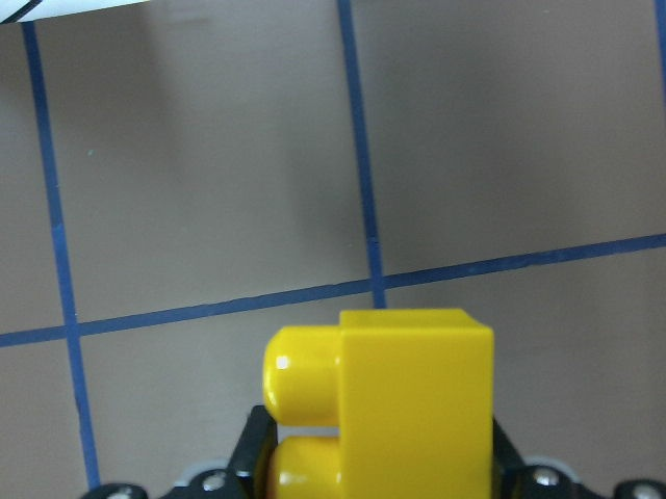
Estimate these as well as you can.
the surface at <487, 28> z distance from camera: 37.1 cm
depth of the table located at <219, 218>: 37.4 cm
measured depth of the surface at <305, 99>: 37.2 cm
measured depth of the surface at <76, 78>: 37.3 cm
